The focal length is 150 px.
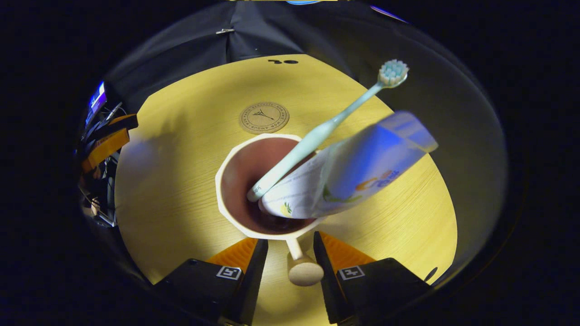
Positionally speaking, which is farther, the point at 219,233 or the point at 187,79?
the point at 187,79

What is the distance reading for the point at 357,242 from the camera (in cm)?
14.6

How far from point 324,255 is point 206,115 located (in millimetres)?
328

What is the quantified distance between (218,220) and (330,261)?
0.463 ft

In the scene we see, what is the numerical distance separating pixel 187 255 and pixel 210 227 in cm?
6.8

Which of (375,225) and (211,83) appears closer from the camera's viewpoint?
(375,225)

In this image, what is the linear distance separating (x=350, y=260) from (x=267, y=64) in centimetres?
61.8

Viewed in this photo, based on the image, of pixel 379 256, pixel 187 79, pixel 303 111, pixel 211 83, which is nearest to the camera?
pixel 379 256

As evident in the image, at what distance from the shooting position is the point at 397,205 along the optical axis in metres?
0.168

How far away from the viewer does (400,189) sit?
7.12 inches

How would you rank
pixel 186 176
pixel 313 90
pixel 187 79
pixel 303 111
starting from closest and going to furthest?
pixel 186 176 < pixel 303 111 < pixel 313 90 < pixel 187 79

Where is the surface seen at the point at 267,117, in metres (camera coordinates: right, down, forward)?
(-0.042, -0.101, 0.246)

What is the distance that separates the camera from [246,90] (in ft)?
0.987

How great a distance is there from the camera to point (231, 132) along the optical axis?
22.7 centimetres

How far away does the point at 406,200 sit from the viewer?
17.1cm

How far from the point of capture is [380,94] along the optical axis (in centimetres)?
29.3

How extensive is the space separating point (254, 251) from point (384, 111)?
38.7 centimetres

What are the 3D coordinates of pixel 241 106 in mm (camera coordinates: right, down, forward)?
(-102, -141, 265)

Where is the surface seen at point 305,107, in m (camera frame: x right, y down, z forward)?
(0.029, -0.132, 0.263)

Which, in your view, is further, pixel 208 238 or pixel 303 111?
pixel 303 111

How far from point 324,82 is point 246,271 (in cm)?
44.5

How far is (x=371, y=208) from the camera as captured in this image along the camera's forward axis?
16.7cm

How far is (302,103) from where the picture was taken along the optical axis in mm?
269
